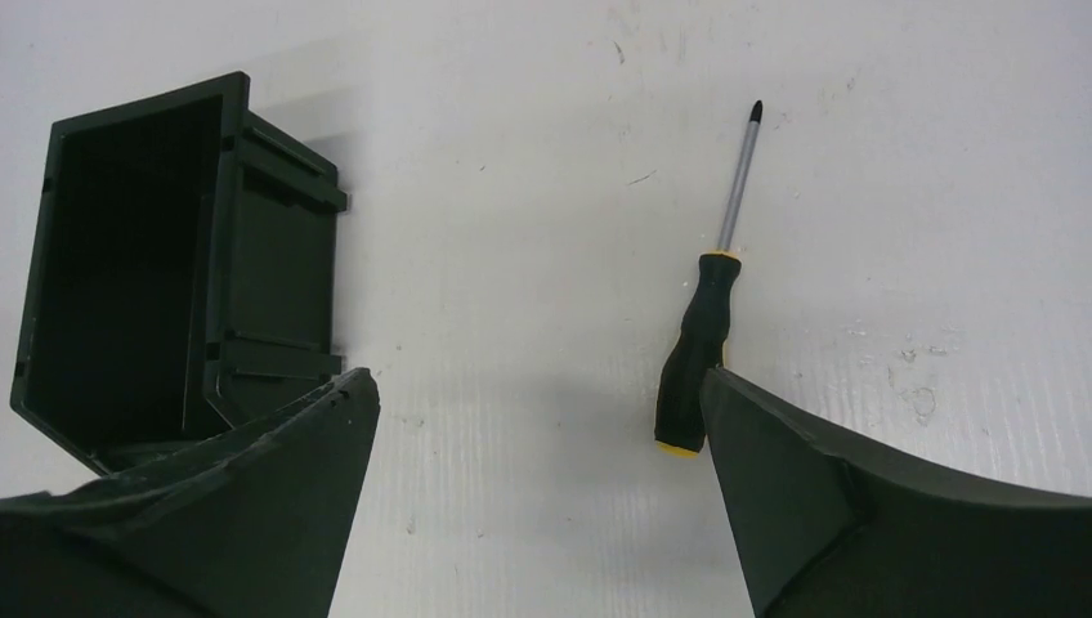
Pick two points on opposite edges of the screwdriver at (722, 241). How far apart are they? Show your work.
Physical size ≈ 16.0 cm
Opposite edges: (672, 452), (757, 100)
Apparent size = sqrt((757 - 672)^2 + (452 - 100)^2) = 362 px
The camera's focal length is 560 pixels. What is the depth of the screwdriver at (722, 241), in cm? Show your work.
Depth = focal length * physical size / apparent size = 560 * 16.0 / 362 = 24.8 cm
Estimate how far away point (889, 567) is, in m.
0.069
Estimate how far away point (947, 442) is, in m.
0.206
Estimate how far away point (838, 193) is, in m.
0.234
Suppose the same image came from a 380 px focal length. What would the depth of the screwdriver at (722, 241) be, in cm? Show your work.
Depth = focal length * physical size / apparent size = 380 * 16.0 / 362 = 16.8 cm
